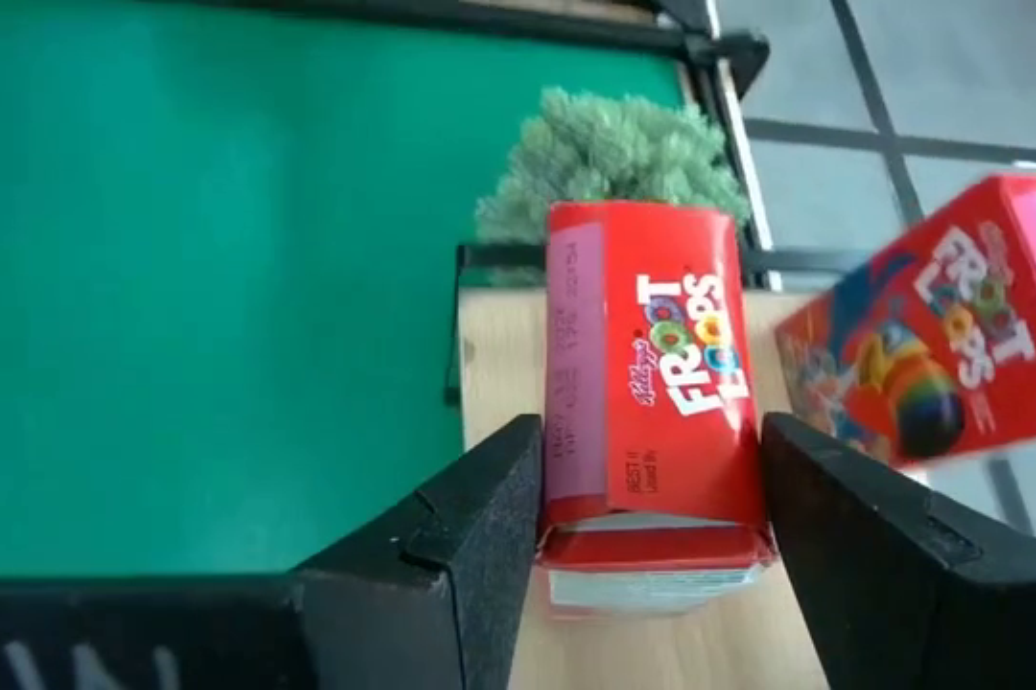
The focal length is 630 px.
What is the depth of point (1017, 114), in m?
1.82
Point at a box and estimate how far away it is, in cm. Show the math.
Pixel: (988, 342)
Edge pixels: (960, 196), (1002, 443)
Size in pixels = √((1002 - 960)² + (443 - 196)²) = 251 px
Actual size ≈ 7.1 cm
Depth = focal length · actual size / size in pixels = 630 · 7.1 / 251 = 17.8 cm
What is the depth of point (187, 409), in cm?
33.2
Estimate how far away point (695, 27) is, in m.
0.50
